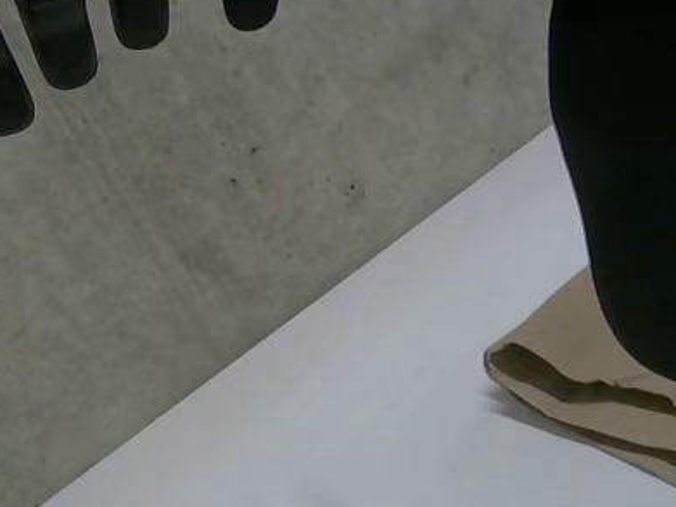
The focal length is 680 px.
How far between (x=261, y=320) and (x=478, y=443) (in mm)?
392

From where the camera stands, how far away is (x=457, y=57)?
816mm

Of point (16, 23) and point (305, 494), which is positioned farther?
point (16, 23)

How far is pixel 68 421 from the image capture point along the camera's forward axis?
1.978 feet

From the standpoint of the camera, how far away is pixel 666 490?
0.253 metres

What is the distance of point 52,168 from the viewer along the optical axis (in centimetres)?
60.5

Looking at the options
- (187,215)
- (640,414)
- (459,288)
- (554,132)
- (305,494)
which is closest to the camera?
(640,414)

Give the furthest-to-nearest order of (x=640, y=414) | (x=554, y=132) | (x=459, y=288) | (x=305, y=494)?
(x=554, y=132), (x=459, y=288), (x=305, y=494), (x=640, y=414)

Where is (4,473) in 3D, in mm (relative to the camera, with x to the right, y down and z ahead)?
(-301, 199, 576)

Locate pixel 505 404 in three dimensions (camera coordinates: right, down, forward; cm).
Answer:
(8.4, 7.7, 35.1)

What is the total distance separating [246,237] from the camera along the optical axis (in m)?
0.690

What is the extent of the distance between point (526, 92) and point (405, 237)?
0.836ft

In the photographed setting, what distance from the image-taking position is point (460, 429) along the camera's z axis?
35.1 cm

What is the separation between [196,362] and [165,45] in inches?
12.30

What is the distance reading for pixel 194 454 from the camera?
1.671 ft

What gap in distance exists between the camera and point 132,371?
2.075ft

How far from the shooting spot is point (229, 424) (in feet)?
1.728

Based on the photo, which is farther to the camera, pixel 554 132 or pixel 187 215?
pixel 554 132

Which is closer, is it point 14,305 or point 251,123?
point 14,305

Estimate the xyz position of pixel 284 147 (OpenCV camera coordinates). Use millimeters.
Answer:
(-57, -110, 712)

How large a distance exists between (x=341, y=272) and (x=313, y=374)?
0.225 m

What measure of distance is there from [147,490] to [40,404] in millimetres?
163

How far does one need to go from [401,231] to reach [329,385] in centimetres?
31.7
